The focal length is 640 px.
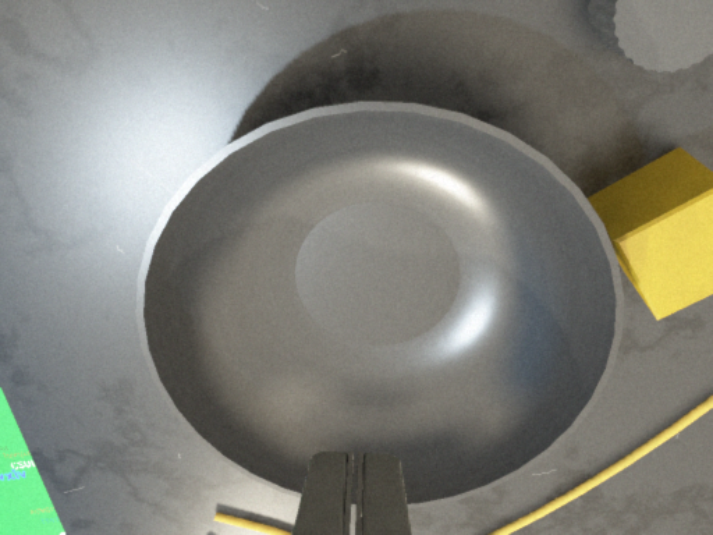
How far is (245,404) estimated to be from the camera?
0.31 m

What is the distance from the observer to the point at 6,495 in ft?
1.29

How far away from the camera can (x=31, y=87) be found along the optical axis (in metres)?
0.27

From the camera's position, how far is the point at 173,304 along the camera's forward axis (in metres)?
0.28

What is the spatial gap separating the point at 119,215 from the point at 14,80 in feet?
0.23

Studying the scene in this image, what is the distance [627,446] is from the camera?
0.36 metres

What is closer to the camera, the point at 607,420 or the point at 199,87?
the point at 199,87

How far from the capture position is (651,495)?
0.37 meters

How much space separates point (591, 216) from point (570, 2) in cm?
8.7

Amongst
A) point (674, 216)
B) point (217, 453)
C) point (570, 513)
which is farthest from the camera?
point (570, 513)

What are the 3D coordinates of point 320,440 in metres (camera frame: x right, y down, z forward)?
(-0.018, 0.087, 0.322)

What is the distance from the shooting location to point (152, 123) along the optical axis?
0.913 ft

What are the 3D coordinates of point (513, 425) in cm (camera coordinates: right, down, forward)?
(7.4, 7.5, 30.3)

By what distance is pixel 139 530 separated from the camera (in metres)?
0.40

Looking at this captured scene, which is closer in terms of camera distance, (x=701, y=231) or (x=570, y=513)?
(x=701, y=231)

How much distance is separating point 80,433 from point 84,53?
0.21 m

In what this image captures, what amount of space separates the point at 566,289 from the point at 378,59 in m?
0.13
